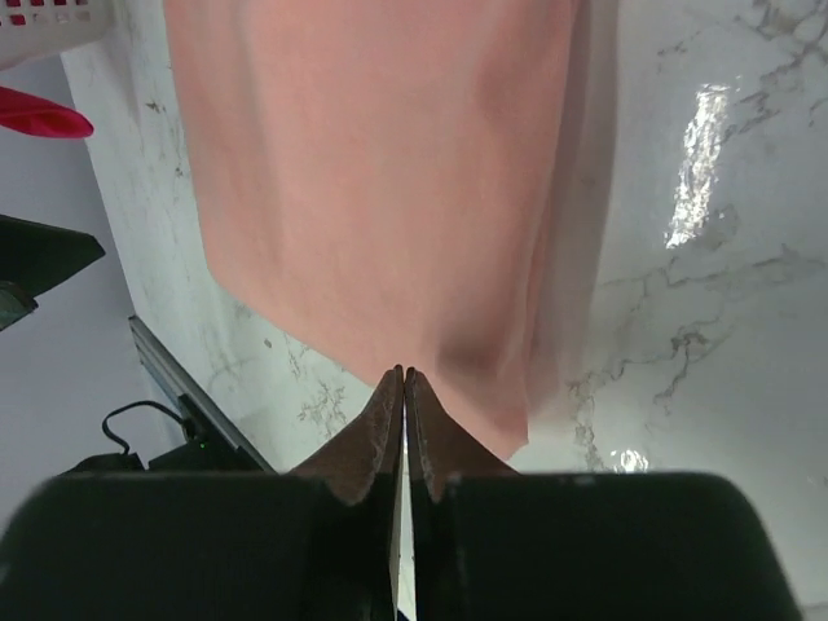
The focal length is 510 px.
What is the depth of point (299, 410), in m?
0.338
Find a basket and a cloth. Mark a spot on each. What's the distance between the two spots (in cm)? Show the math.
Basket: at (39, 29), depth ≈ 33.6 cm
Cloth: at (30, 115), depth ≈ 36.8 cm
Offset across the image ≈ 5.5 cm
Depth offset = 36.8 − 33.6 = 3.2 cm
Straight-line distance = √(offset across the image² + depth offset²) = √(5.5² + 3.2²) = 6.4 cm
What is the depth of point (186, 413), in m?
0.580
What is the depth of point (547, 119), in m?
0.127
